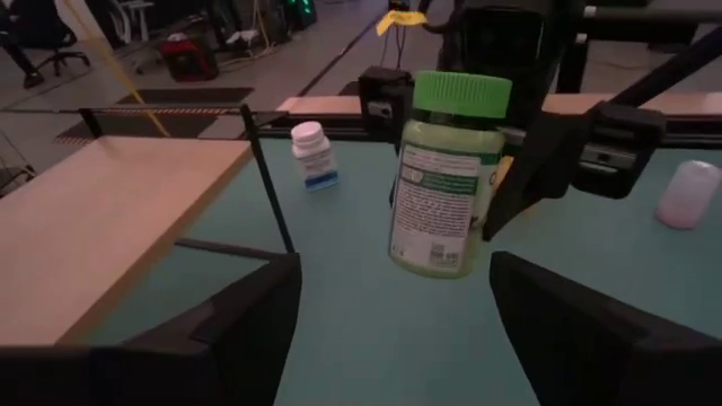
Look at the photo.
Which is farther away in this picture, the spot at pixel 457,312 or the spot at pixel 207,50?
the spot at pixel 207,50
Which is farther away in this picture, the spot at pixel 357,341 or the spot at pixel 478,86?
the spot at pixel 357,341
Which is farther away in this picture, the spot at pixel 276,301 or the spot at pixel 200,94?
the spot at pixel 200,94
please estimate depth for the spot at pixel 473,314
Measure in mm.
321 millimeters
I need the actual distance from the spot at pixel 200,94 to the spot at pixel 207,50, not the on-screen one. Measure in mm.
604 millimeters
